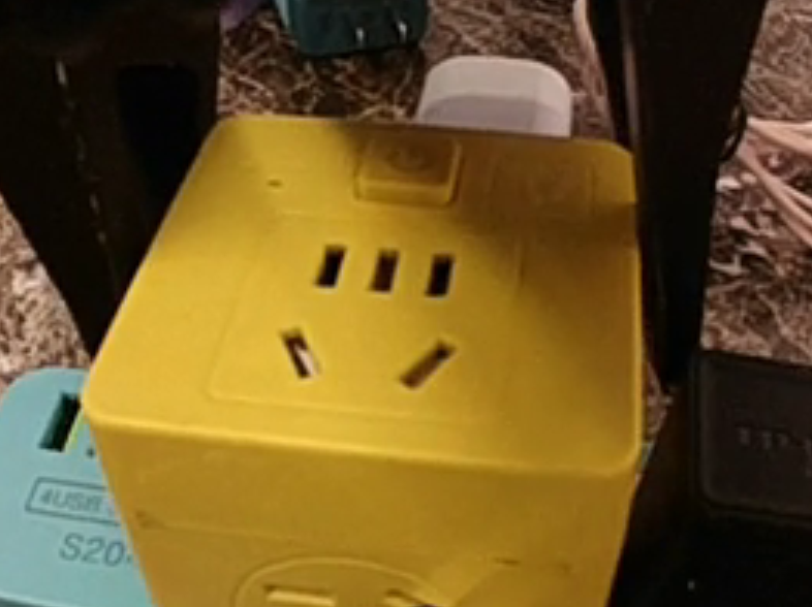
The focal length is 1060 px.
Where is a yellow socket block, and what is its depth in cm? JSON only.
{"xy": [367, 397], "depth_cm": 10.7}
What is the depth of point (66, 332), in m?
0.23
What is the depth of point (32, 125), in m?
0.11
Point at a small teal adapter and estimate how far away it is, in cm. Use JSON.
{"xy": [379, 10], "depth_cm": 30.2}
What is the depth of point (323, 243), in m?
0.12
